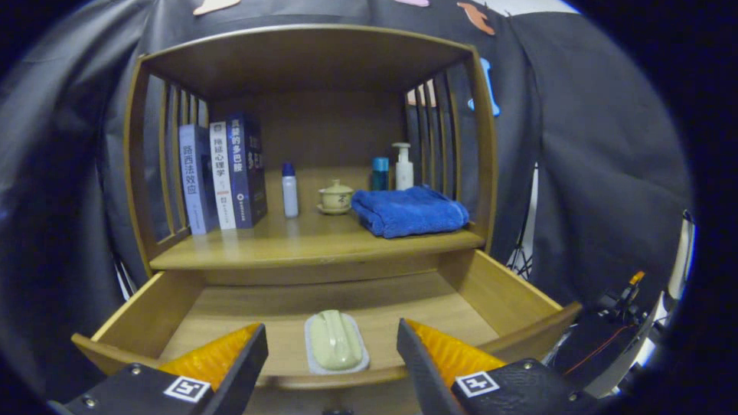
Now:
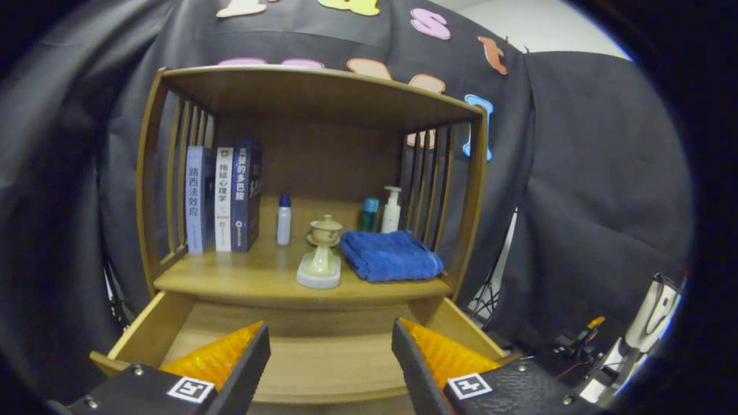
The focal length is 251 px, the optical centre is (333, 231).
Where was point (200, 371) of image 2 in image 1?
on the gripper
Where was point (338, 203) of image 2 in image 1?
[346, 169]
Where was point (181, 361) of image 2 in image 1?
on the gripper
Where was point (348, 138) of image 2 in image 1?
[348, 90]
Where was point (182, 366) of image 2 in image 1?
on the gripper
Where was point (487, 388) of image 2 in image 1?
on the gripper
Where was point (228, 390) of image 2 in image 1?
on the gripper
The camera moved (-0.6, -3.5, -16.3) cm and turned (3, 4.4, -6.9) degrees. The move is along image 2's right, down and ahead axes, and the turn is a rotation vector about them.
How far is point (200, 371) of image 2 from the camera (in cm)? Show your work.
Same point in image 1: it moves with the camera, so can't triangulate
Depth by eye ≈ 8.0 cm
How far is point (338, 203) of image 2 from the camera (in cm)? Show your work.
Same point in image 1: (346, 169)
Lens distortion: too large to triangulate
Depth by eye ≈ 71.8 cm
